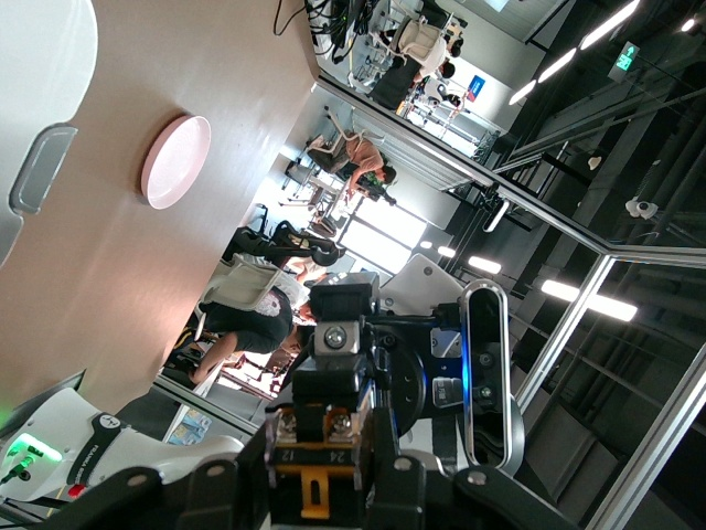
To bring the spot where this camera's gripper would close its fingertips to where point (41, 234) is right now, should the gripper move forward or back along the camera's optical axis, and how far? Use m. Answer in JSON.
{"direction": "forward", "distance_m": 0.377}

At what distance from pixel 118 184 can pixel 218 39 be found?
0.288m

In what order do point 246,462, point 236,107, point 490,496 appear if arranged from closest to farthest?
point 490,496
point 246,462
point 236,107

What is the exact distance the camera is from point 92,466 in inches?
30.09

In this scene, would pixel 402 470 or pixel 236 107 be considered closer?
pixel 402 470

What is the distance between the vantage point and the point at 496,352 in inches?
10.05

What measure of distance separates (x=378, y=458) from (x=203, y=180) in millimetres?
942

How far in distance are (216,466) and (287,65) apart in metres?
1.120

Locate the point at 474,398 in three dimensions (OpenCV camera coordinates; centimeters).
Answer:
(7.2, 7.8, 26.0)

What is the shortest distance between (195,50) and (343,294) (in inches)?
25.72

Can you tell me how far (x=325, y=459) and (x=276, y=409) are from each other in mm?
23

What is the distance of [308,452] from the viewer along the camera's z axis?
4.69 inches

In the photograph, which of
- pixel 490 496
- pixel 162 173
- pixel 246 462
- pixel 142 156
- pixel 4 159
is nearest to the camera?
pixel 490 496

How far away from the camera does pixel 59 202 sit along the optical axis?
54.1 cm

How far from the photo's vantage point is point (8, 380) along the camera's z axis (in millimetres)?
648

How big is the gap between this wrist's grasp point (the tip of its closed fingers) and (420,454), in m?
0.037

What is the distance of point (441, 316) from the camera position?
26.3 centimetres

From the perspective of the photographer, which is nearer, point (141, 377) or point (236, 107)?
point (236, 107)

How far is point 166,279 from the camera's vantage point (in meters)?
1.067

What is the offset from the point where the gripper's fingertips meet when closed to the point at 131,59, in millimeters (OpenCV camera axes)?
(-270, -325, 365)

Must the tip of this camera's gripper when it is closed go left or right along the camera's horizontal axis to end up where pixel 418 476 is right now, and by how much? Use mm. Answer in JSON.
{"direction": "right", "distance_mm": 27}

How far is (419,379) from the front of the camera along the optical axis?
263 millimetres

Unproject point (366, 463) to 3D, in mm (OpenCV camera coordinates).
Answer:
(3, 56, 124)

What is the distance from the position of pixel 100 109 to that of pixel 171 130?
16.7 centimetres

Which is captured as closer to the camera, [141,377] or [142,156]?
[142,156]

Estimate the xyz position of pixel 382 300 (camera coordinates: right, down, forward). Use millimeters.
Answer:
(18, 22, 305)

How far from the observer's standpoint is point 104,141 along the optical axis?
56.3 cm
